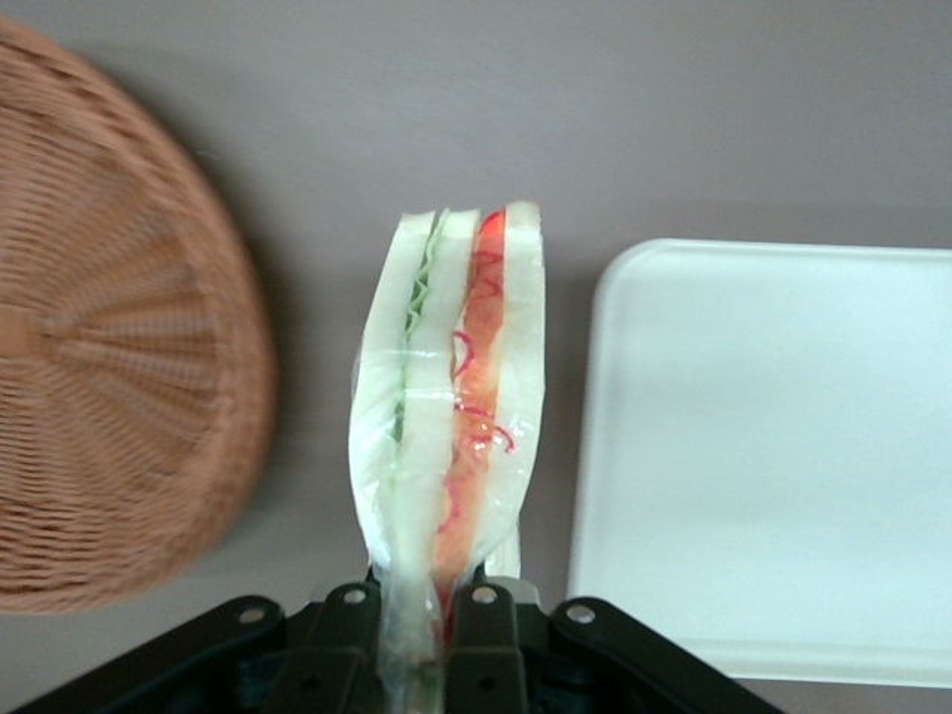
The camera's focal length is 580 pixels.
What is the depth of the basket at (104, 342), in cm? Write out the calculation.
True span ≈ 23.5 cm
Edges: (138, 106), (138, 591)
Span in pixels = 591 - 106 = 485 px
Distance from the camera = focal length × true span / span in pixels = 580 × 23.5 / 485 = 28.1 cm
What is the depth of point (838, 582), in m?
0.346
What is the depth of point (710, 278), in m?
0.300
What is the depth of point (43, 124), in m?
0.276
